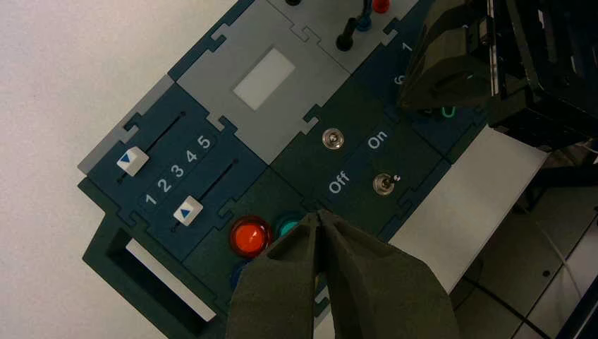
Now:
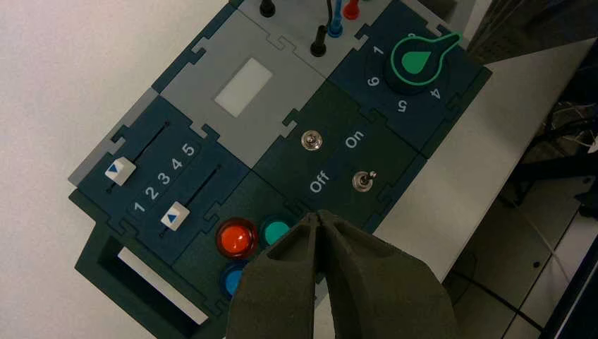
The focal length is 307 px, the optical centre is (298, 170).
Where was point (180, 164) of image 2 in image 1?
[194, 157]
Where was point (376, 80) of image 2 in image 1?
[403, 78]
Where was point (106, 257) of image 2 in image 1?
[115, 249]
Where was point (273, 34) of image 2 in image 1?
[298, 24]
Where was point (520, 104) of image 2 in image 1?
hidden
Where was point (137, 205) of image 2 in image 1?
[148, 197]
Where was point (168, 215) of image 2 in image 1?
[181, 210]
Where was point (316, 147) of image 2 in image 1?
[337, 146]
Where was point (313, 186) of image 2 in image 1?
[332, 187]
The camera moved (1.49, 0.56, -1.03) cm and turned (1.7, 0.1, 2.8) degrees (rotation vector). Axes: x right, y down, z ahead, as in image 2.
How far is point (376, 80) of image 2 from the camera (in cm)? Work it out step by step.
In image 1: (403, 78)
Lens distortion: small
Corrected for the turn = (403, 78) rotated by (-1.7, -0.1, -2.8) degrees = (397, 83)
Shift in x = 397 - 376 = 21 px
Pixels from centre = 397 - 298 = 99 px
Depth = (focal length * move right - pixels from centre * move ahead) / shift = (307 * 1.49 - 99 * (-1.03)) / 21 = (457.43 - (-101.97)) / 21 = 559.4 / 21 = 26.6 cm
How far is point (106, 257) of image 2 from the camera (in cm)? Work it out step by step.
In image 1: (115, 249)
Lens distortion: small
Corrected for the turn = (115, 249) rotated by (-1.7, -0.1, -2.8) degrees = (117, 268)
Shift in x = 117 - 106 = 11 px
Pixels from centre = 117 - 298 = -181 px
Depth = (focal length * move right - pixels from centre * move ahead) / shift = (307 * 1.49 - (-181) * (-1.03)) / 11 = (457.43 - 186.43) / 11 = 271 / 11 = 24.6 cm
